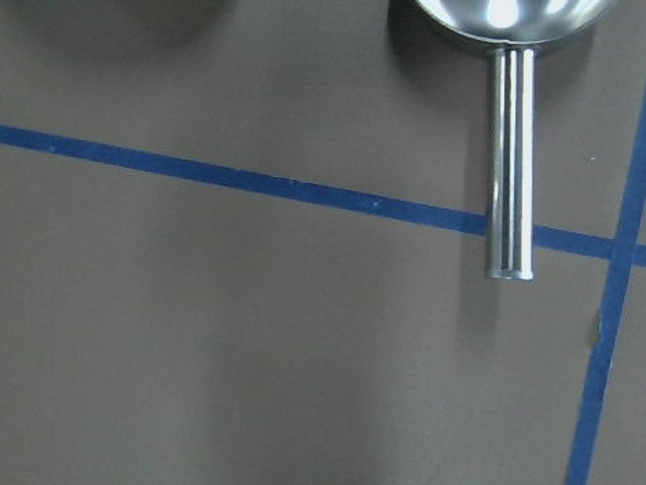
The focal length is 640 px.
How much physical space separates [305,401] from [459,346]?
0.081m

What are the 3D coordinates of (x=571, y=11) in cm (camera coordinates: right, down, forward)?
(10.3, -9.6, 25.9)

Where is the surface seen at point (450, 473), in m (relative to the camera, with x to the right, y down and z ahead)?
(0.062, 0.112, 0.314)

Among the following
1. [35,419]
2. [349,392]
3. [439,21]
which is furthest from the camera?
[35,419]

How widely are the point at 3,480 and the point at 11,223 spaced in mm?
136

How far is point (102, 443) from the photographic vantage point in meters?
0.336

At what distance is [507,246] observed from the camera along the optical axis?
0.248m

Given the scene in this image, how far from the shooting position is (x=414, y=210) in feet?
1.008

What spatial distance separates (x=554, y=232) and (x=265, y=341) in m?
0.150

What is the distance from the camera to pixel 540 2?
0.265 metres

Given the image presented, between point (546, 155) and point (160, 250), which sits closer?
point (546, 155)

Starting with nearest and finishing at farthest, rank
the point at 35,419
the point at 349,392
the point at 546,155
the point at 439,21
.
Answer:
the point at 439,21 → the point at 546,155 → the point at 349,392 → the point at 35,419

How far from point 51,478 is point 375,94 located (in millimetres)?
260

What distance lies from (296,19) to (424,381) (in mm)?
188

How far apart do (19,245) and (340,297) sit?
17.0 cm

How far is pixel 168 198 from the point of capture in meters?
0.323

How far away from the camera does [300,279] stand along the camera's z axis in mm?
317

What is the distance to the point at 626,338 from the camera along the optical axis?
29.9 centimetres

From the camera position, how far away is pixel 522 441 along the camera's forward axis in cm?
30.8

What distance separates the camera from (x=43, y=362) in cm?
33.7

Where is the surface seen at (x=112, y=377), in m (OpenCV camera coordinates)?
(-0.108, 0.069, 0.333)

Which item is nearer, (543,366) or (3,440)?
(543,366)
